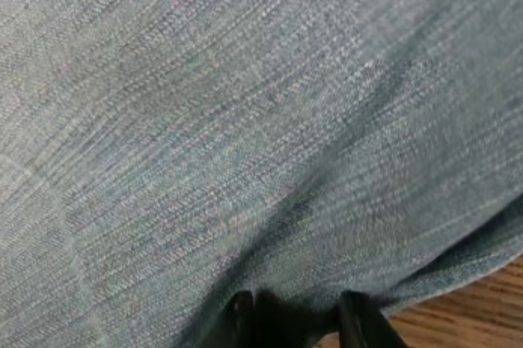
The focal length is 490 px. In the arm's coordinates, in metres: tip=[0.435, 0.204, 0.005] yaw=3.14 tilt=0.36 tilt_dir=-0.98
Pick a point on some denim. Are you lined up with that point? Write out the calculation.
Denim: pixel (211, 83)
Going straight down, the gripper lands at: (318, 292)
Offset right in the image: about -0.025 m
Offset up in the image: about 0.045 m
Image right, in the arm's axes = (cos(yaw), sin(yaw)) = (cos(3.14), sin(3.14)) = (-1.000, 0.002)
Image up, in the arm's axes = (-sin(yaw), cos(yaw)) = (-0.002, -1.000)
Move = offset right * image right + offset up * image up = -0.025 * (-1.000, 0.002) + 0.045 * (-0.002, -1.000) = (0.025, -0.045) m
Target = tip + move = (0.435, 0.204) + (0.025, -0.045) = (0.460, 0.159) m
Distance to move = sqrt(0.025^2 + (-0.045)^2) = 0.051 m
Lined up (within 0.02 m)? 0.051 >= 0.02, so no
